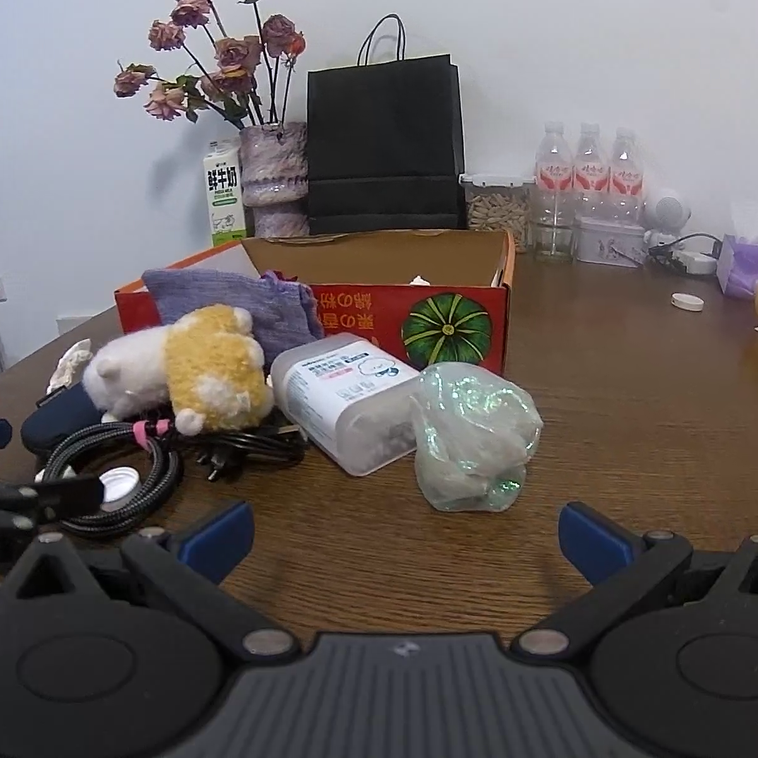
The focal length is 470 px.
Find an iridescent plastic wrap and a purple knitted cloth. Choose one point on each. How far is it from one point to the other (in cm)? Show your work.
Iridescent plastic wrap: at (478, 426), depth ≈ 19.1 cm
Purple knitted cloth: at (282, 309), depth ≈ 27.9 cm
Gap across the image ≈ 12.5 cm
Depth gap = 27.9 - 19.1 = 8.8 cm
Distance = sqrt(gap across the image^2 + depth gap^2) = sqrt(12.5^2 + 8.8^2) = 15.3 cm
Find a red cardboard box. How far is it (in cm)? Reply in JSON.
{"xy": [461, 260], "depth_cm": 50.1}
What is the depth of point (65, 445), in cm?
23.1
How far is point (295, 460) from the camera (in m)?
0.26
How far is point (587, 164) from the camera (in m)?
0.68
